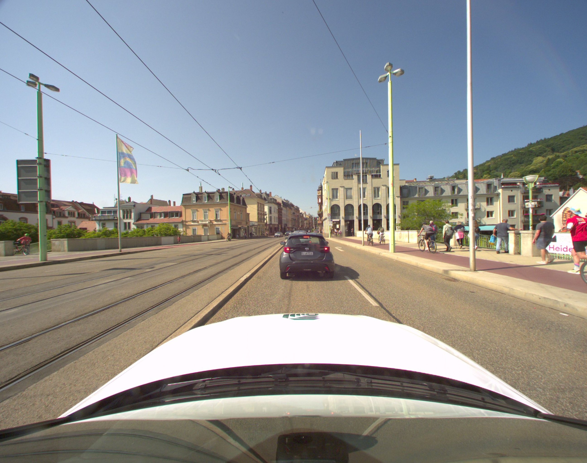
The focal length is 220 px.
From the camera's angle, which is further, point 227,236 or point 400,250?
point 227,236

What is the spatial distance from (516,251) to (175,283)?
46.5 feet

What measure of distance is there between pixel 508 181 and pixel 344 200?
32.0 m

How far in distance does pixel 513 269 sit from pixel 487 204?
47.6m

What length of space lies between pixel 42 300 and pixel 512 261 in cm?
1447

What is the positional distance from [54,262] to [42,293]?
11.0 metres

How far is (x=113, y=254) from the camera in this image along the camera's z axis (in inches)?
683

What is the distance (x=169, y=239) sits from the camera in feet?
103

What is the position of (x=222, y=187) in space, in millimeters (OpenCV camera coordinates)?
(-18232, -10157, 53437)

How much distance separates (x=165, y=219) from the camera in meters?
50.9

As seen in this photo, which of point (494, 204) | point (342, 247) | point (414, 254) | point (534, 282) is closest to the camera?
point (534, 282)

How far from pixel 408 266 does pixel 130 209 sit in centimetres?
6134

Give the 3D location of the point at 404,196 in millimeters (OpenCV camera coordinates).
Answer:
(22331, -7020, 45899)

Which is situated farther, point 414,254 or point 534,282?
point 414,254

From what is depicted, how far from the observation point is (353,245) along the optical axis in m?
19.8

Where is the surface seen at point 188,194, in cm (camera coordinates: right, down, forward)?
(-2504, -802, 5019)

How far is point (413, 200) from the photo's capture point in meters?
45.4

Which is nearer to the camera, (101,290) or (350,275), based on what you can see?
(101,290)

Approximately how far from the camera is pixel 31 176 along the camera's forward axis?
44.2 feet

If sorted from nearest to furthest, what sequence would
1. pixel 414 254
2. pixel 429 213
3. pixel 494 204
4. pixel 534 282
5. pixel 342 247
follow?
1. pixel 534 282
2. pixel 414 254
3. pixel 342 247
4. pixel 429 213
5. pixel 494 204

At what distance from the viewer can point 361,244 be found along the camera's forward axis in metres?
19.8

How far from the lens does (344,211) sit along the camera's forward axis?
4552 cm

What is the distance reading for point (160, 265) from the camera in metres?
10.5
